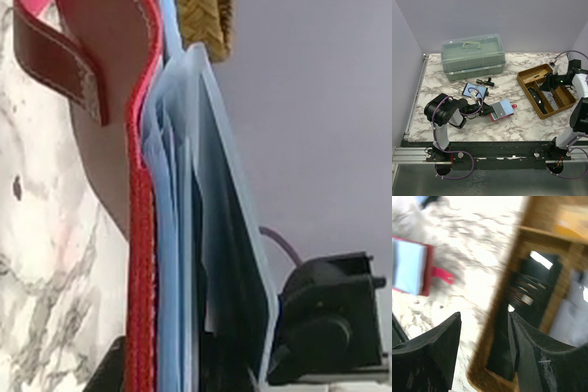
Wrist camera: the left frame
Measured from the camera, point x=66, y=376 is 32.4 centimetres away.
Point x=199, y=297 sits 12.0 centimetres from the camera.
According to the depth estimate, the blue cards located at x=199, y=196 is 12.4 centimetres from the camera.
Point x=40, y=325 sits 29.7 centimetres from the camera.
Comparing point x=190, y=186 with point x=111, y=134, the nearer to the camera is point x=190, y=186.
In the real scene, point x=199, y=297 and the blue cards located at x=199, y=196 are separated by 1.7 centimetres, point to point.
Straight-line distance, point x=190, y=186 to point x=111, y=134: 5.2 centimetres.
